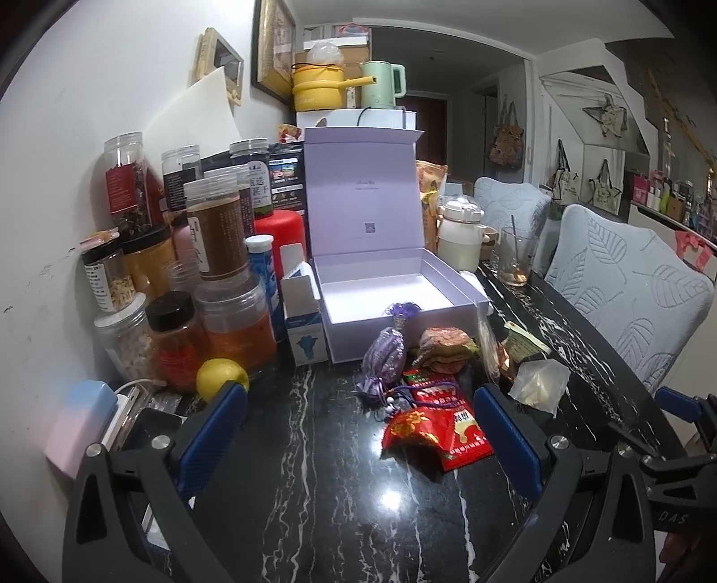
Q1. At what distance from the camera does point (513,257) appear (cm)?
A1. That's 49.1 centimeters.

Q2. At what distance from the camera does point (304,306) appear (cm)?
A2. That's 29.2 centimeters.

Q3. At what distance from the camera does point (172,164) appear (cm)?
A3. That's 26.9 centimeters.

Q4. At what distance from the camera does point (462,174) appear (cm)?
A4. That's 325.8 centimeters.

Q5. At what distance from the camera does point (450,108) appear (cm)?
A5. That's 304.5 centimeters.

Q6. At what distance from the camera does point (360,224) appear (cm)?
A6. That's 49.8 centimeters.

